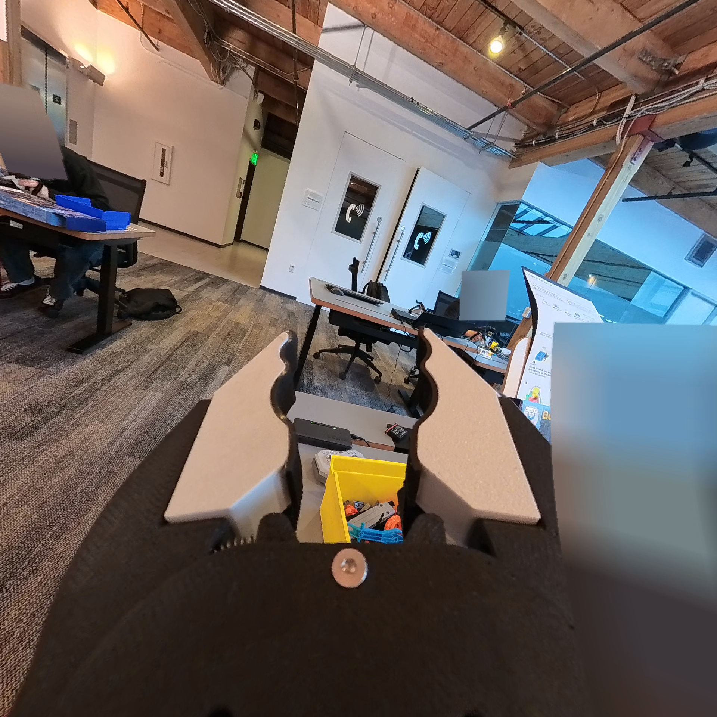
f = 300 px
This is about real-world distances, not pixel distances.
Input: Let me check the distance from the spot at 633,218 to the spot at 399,268.
Output: About 3.55 m
Input: Estimate the distance between the camera and the spot at 633,218.
Output: About 4.51 m
Input: Between the spot at 364,13 and the spot at 3,281, what's closest to the camera?
Output: The spot at 3,281
Input: Which object has the greater depth, the spot at 117,199 or the spot at 436,224?
Output: The spot at 436,224
Input: From where this photo was taken, how far away is the spot at 399,268?
Output: About 4.78 m
